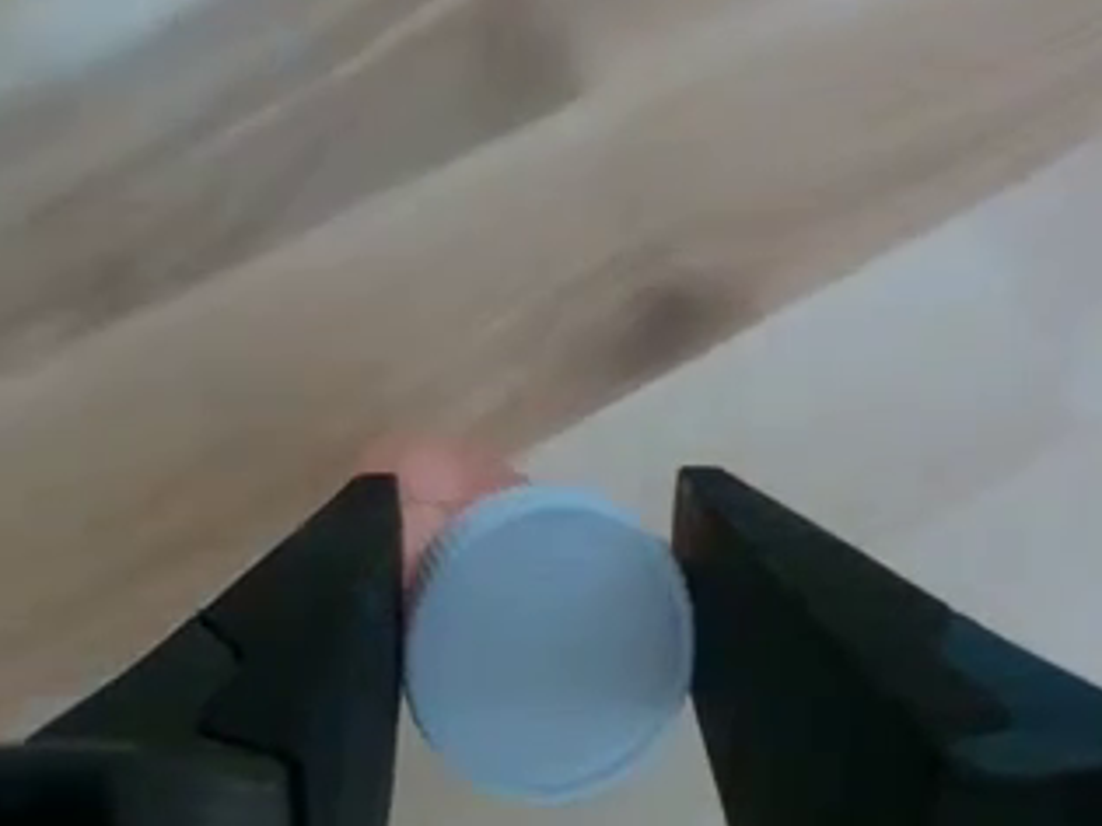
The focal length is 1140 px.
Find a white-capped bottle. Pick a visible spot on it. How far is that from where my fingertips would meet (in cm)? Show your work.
Where the fingertips would meet: pixel (533, 527), depth ≈ 11.0 cm
White-capped bottle: pixel (544, 642), depth ≈ 9.5 cm
Ahead = object depth − fingertip depth = 9.5 − 11.0 = -1.5 cm
Right of the fingertips ≈ 0.0 cm
Down from the fingertips ≈ 0.7 cm
Distance = √(ahead² + right² + down²) = √((-1.5)² + 0.0² + 0.7²) = 1.7 cm
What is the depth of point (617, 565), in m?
0.10
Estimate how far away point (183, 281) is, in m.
0.16
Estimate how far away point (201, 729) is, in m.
0.06
